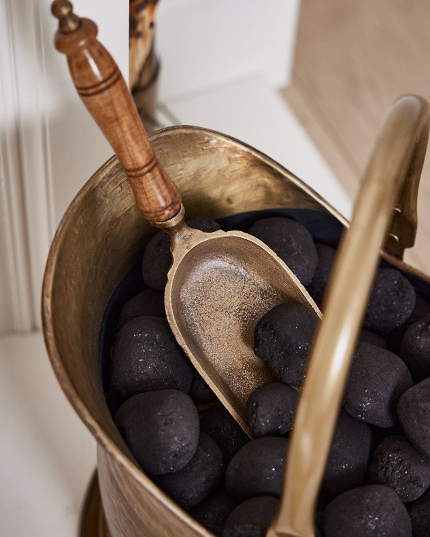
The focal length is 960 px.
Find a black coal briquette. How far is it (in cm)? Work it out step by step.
Location: (347, 455)
Edge pixels: (336, 495), (355, 419)
Size in pixels = sqrt((355 - 336)^2 + (495 - 419)^2) = 78 px
Physical size ≈ 4.9 cm
Distance from the camera = focal length * physical size / size in pixels = 960 * 4.9 / 78 = 60.3 cm
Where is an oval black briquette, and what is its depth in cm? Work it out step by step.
Location: (160, 429)
Edge pixels: (139, 393), (181, 468)
Size in pixels = sqrt((181 - 139)^2 + (468 - 393)^2) = 86 px
Physical size ≈ 5.1 cm
Distance from the camera = focal length * physical size / size in pixels = 960 * 5.1 / 86 = 56.9 cm
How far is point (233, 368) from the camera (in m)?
0.66
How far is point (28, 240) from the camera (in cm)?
75.7
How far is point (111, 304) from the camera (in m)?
0.66
